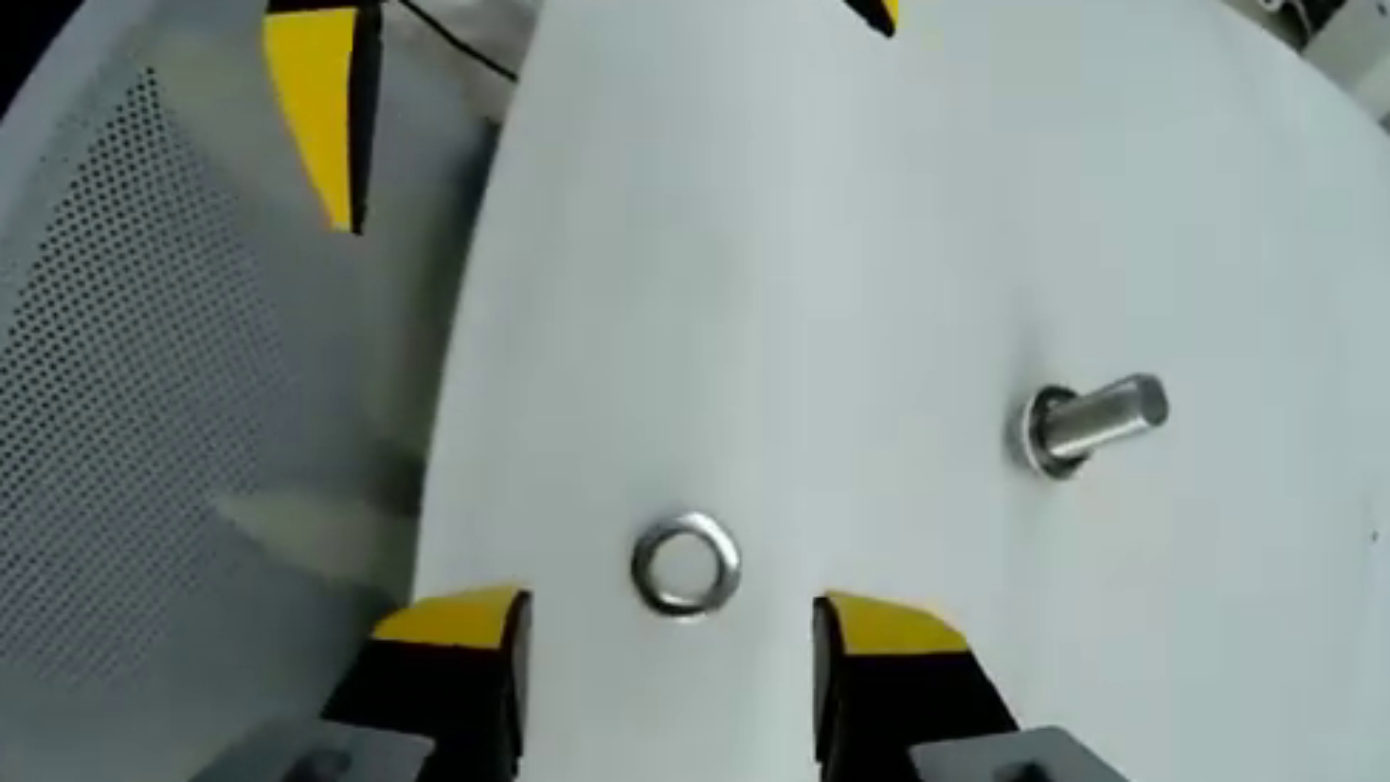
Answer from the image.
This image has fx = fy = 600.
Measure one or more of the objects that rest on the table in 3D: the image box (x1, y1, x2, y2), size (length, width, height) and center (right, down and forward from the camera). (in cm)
- metal bolt: [1018, 373, 1168, 478], [2.9, 2.4, 6.6], [12.9, 1.3, 17.5] cm

